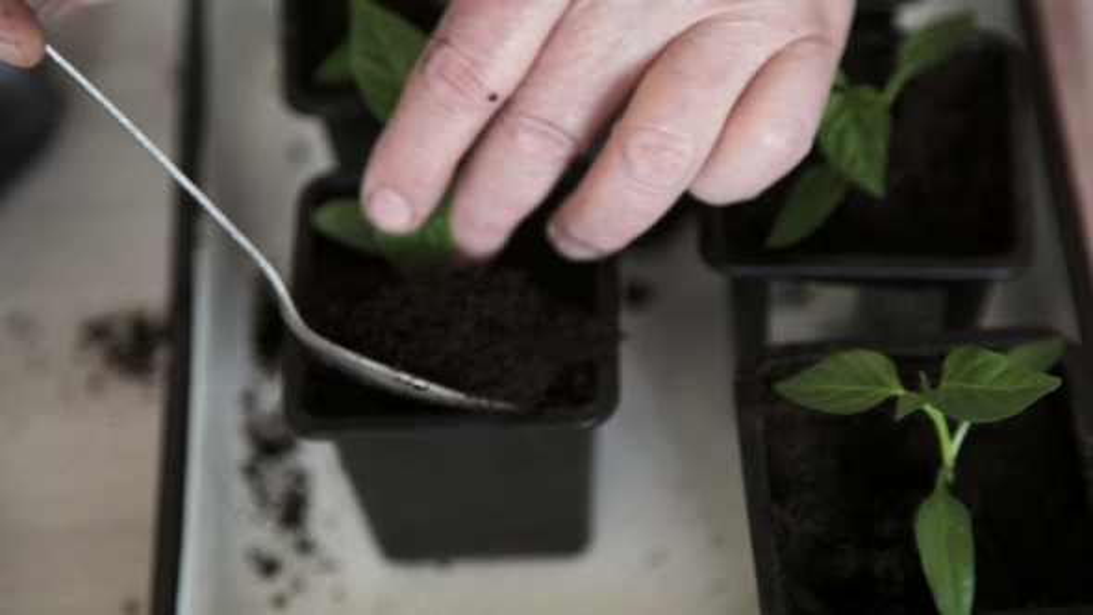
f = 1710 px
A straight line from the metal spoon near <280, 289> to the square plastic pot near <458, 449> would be 54 mm long.
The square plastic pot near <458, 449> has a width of 80 mm.
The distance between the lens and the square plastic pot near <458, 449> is 370 mm.
